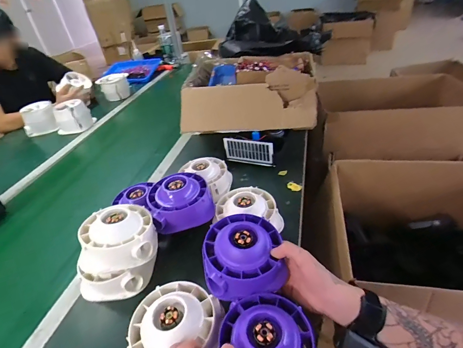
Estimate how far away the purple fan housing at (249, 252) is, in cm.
46.5
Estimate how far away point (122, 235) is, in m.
0.50
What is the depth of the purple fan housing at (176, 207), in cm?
59.0
